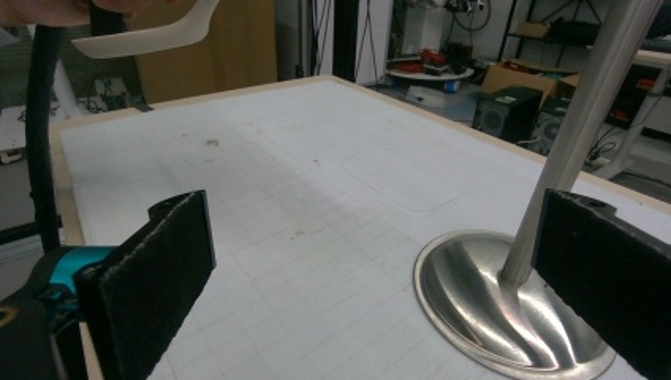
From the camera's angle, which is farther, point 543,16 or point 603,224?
point 543,16

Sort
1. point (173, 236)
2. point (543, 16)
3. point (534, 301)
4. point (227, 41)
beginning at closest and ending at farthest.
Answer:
point (173, 236) → point (534, 301) → point (227, 41) → point (543, 16)

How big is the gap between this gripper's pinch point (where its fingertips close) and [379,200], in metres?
0.266

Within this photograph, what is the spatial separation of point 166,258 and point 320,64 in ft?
5.262

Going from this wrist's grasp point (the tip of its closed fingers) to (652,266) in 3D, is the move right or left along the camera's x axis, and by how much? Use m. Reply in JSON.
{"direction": "right", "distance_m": 0.049}

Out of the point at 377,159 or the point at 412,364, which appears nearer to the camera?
the point at 412,364

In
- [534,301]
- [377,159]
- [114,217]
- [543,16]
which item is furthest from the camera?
[543,16]

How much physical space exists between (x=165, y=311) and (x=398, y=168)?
0.394 meters

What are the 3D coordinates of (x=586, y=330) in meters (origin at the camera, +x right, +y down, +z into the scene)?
(0.174, 0.098, 0.237)

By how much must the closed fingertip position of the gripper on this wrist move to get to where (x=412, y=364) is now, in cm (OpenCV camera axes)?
(4.0, 10.6, 10.7)

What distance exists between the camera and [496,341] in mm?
230

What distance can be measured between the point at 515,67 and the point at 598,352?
300.4 cm

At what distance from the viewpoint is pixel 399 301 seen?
26.1cm

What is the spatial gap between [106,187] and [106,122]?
21.1 cm

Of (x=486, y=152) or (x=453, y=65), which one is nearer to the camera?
(x=486, y=152)

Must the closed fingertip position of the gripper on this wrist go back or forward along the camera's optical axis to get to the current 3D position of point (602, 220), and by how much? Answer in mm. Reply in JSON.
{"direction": "back", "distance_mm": 41}

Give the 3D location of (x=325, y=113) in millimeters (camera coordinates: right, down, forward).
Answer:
(-18, -132, 600)

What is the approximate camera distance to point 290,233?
32.5 cm

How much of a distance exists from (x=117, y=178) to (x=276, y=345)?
0.300 metres

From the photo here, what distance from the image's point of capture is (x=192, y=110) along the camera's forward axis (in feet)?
1.952

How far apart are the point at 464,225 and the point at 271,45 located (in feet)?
6.796

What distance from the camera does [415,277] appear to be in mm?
277

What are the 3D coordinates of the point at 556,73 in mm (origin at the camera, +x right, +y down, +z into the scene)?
(1648, -864, 2550)

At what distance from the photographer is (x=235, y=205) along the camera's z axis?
0.360 m

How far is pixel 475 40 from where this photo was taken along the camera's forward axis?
10.939 feet

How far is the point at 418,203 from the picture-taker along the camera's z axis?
1.225ft

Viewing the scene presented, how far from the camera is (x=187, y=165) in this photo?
16.87 inches
